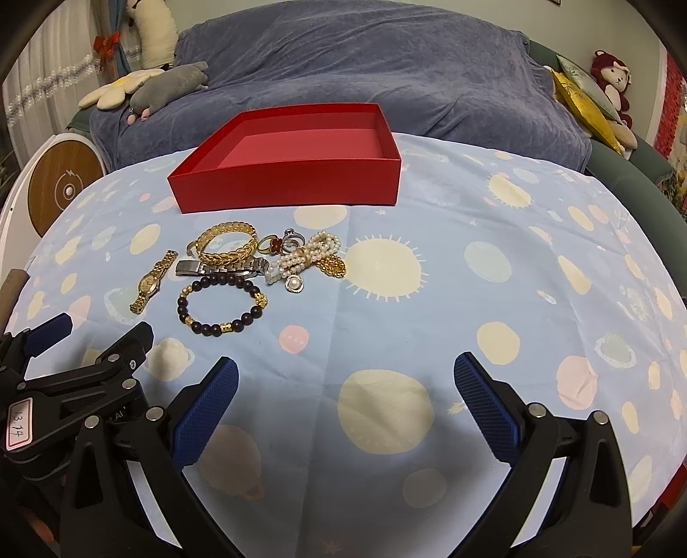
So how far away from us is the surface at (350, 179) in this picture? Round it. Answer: ~0.23 m
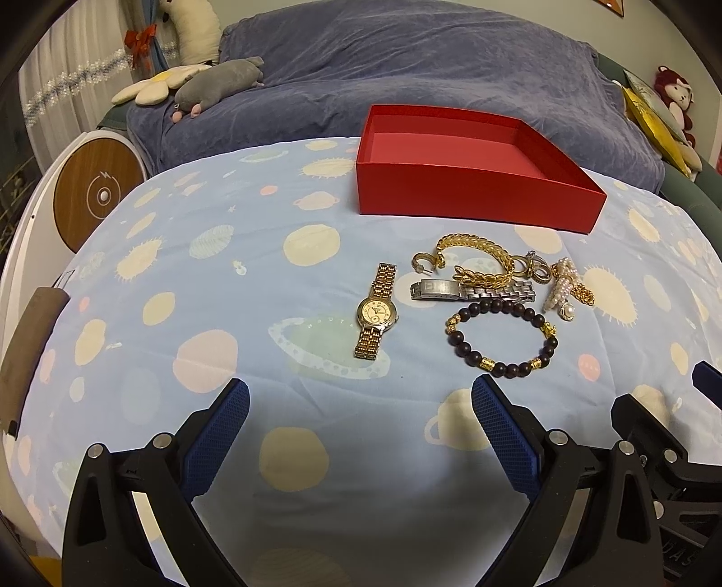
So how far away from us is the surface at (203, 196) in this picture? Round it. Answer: ~0.29 m
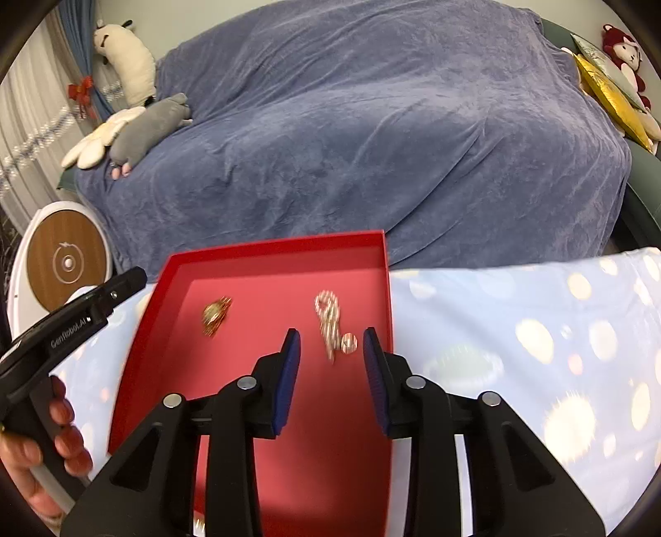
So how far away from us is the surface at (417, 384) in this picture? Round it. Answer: ~0.08 m
